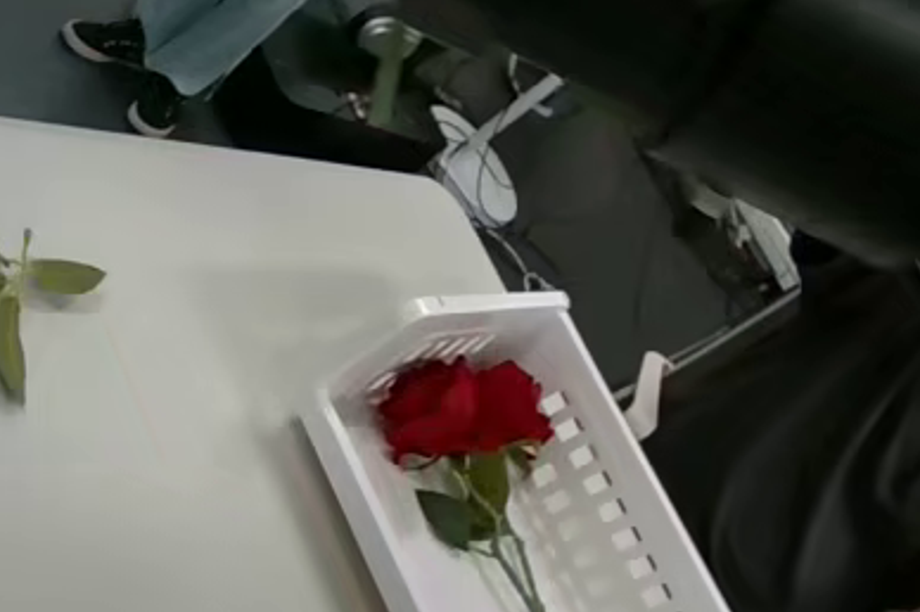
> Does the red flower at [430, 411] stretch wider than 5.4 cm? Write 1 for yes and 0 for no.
1
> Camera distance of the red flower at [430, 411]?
66.1 cm
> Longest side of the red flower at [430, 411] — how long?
11.8 cm
